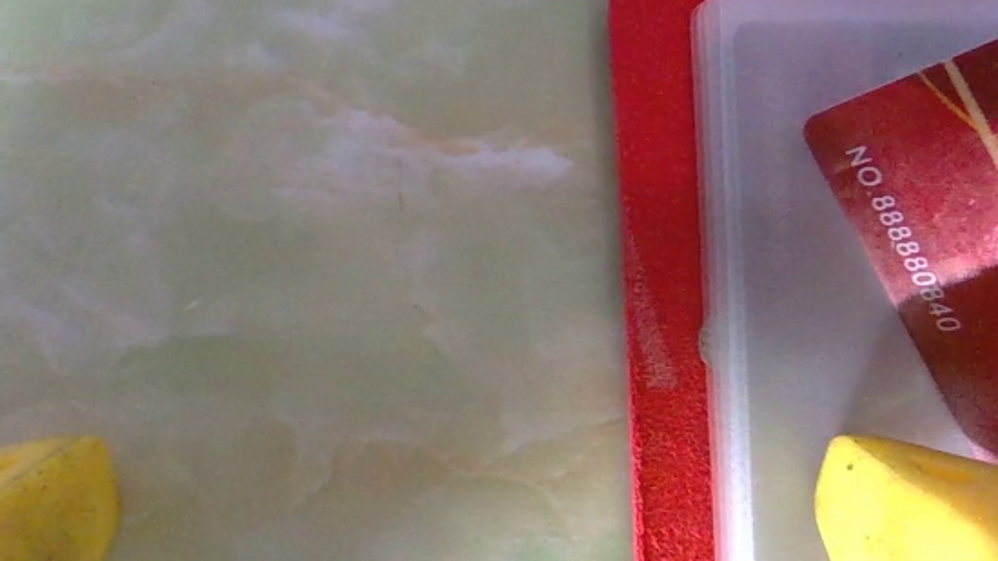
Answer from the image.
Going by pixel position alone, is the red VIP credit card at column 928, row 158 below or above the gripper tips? above
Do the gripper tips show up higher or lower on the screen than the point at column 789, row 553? higher
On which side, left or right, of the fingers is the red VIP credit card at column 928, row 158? right
